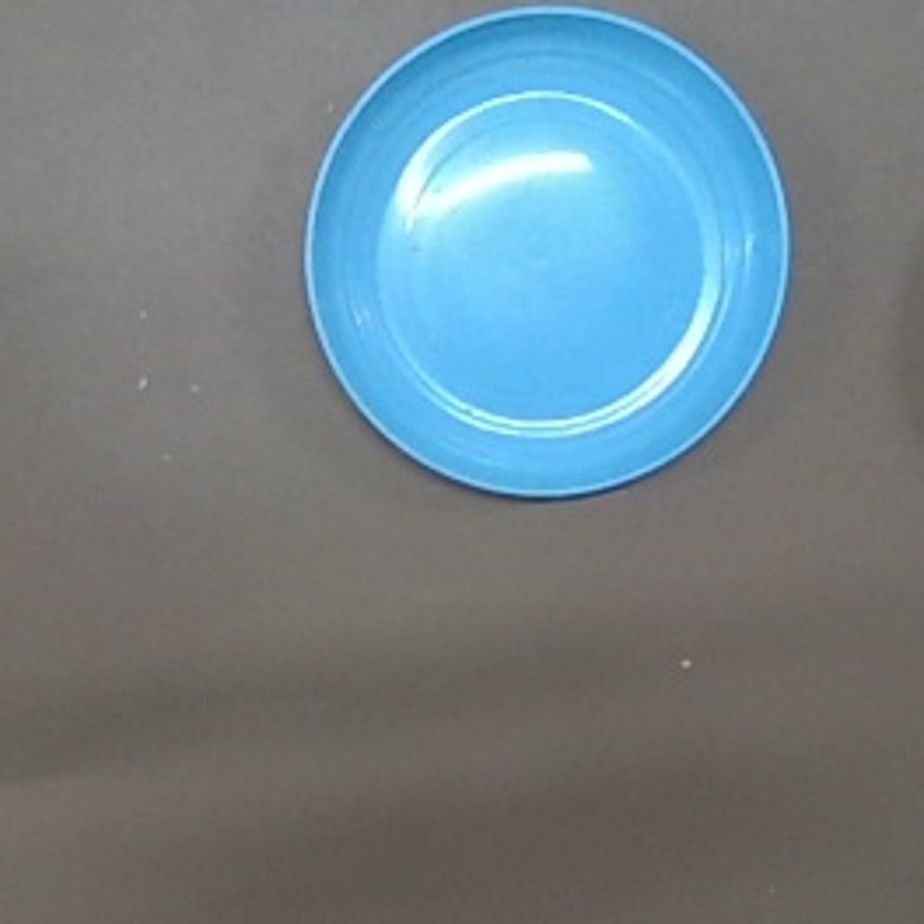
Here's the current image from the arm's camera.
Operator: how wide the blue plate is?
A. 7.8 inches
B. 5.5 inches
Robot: A
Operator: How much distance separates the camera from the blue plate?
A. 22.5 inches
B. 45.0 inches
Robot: A
